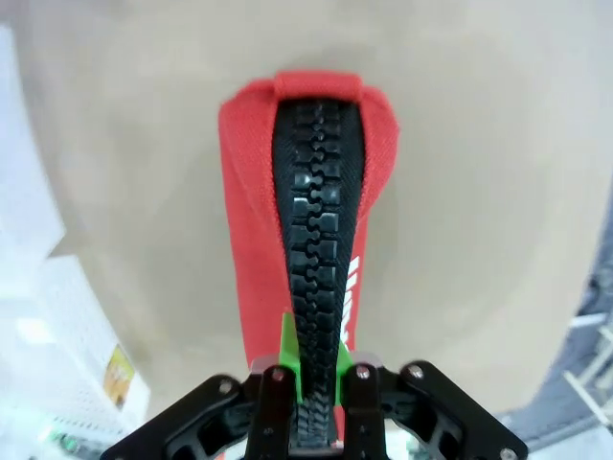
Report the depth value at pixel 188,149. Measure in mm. 222
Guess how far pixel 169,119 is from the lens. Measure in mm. 211
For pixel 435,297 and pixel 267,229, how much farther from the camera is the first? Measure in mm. 180
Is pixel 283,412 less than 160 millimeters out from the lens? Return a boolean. True
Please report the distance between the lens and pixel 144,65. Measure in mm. 192
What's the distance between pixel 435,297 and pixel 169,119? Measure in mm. 252
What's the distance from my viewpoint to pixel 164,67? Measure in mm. 194
